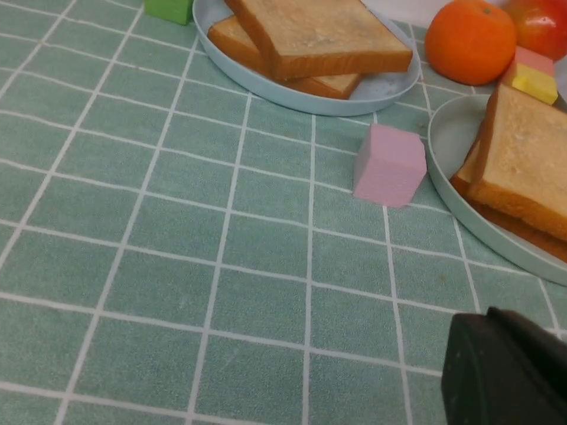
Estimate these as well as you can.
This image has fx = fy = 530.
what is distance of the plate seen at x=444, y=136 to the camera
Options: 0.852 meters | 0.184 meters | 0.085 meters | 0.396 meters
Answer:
0.396 meters
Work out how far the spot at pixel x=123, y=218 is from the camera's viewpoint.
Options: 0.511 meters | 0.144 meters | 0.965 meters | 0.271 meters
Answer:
0.271 meters
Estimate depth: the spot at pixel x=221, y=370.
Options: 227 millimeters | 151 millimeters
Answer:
227 millimeters
